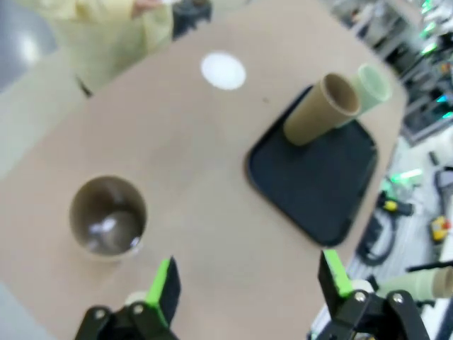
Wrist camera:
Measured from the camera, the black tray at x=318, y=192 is 50.6cm away.
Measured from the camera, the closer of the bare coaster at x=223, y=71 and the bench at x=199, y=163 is the bench.
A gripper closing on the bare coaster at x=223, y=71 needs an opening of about 10.4cm.
